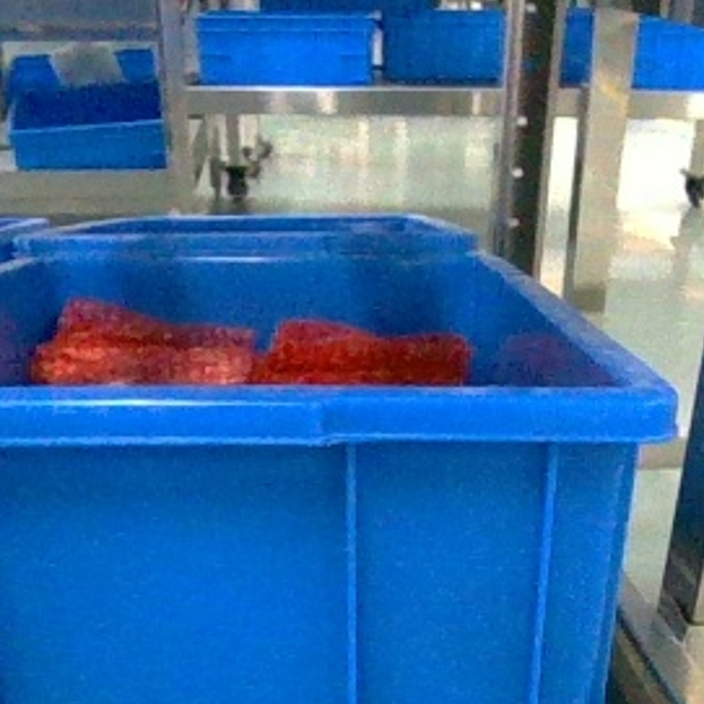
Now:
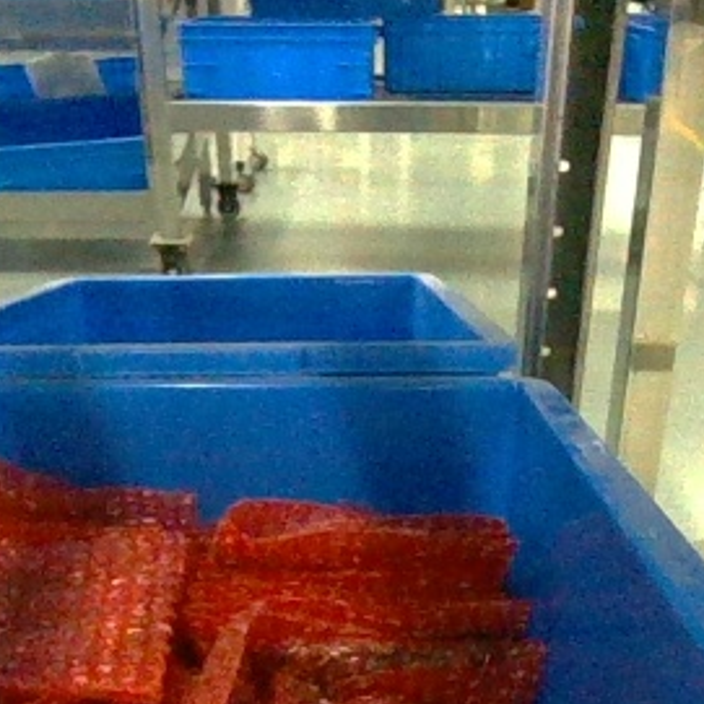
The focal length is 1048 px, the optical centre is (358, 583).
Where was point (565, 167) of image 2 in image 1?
[521, 119]
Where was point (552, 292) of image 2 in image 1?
[513, 217]
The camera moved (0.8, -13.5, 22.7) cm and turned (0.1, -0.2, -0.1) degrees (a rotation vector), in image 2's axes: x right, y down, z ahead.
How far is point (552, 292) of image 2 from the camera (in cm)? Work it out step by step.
In image 1: (513, 217)
Lens distortion: small
Corrected for the turn = (513, 217) rotated by (-0.1, 0.2, 0.1) degrees = (517, 219)
Parallax in y = 219 - 292 = -73 px
Pixels from centre = 219 - 583 = -364 px
Depth = (focal length · move down - pixels from centre · move ahead) / parallax = (1048 · (-13.5) - (-364) · 22.7) / (-73) = (-14148 - (-8262.8)) / (-73) = -5885.2 / (-73) = 80.6 cm
